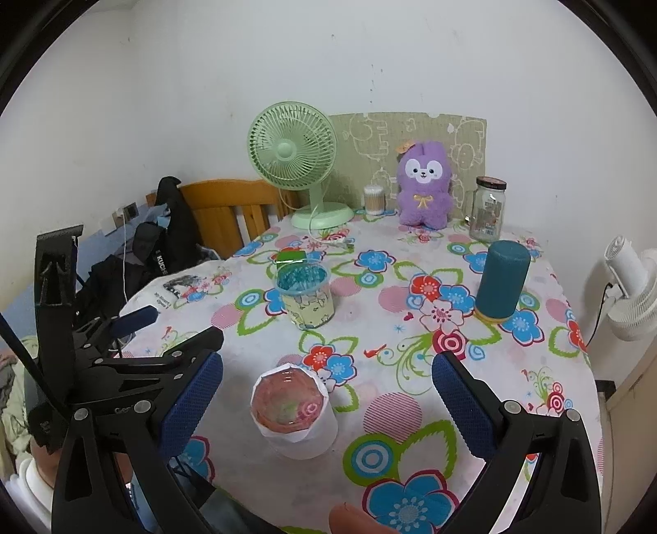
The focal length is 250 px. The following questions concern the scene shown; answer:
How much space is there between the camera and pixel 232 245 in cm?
101.3

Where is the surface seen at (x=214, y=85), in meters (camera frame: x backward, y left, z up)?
(-0.641, 0.403, 0.701)

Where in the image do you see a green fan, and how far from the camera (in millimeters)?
(306, 164), 510 millimeters

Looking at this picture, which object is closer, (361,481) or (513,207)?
(361,481)

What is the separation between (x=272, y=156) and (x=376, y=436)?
1.800 feet

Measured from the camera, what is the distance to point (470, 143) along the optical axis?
1.621 feet

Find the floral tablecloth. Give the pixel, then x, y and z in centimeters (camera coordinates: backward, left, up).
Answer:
(410, 370), at (-26.4, -9.5, -10.2)

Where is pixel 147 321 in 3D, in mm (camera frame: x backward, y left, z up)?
(-203, 178, -41)

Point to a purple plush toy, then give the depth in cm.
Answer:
(424, 189), 52.7 cm

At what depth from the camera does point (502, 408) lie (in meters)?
0.062

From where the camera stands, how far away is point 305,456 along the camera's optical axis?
0.611 ft

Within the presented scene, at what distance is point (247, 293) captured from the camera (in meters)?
0.429

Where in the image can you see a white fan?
[630, 288]

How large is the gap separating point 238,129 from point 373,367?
84.4cm

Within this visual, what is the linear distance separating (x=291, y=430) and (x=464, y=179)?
66.4 centimetres

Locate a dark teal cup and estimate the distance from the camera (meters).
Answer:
[500, 286], 0.265 meters

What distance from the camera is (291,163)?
0.508 metres

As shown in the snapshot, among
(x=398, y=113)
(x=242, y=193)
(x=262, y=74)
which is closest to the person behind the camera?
(x=398, y=113)

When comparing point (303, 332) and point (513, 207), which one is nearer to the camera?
point (303, 332)

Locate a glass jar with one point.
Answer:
[486,214]

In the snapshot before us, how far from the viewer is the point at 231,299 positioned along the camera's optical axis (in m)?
0.420

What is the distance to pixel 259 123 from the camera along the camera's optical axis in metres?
0.480

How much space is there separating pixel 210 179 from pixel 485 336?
1.036 m
